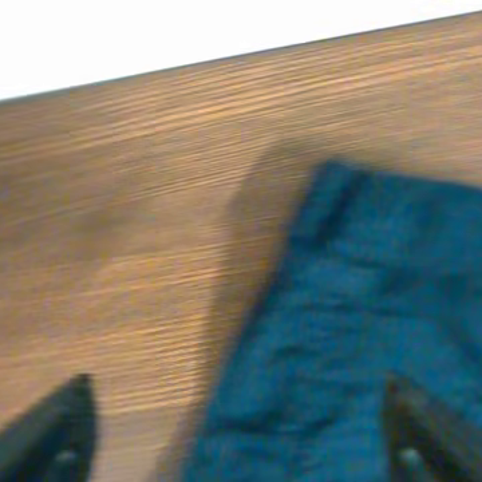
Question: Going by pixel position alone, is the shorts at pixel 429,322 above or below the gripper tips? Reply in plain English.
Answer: In the camera image, the shorts at pixel 429,322 is above the gripper tips.

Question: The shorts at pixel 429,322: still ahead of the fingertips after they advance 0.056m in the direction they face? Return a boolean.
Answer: True

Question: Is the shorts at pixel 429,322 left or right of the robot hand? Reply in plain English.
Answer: Right.

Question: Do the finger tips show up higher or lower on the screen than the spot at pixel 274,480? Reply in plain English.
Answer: In the image, the finger tips appear higher than the spot at pixel 274,480.

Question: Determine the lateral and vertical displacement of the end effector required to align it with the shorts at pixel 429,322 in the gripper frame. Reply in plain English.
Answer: Go 0.080m to the right and 0.041m down.

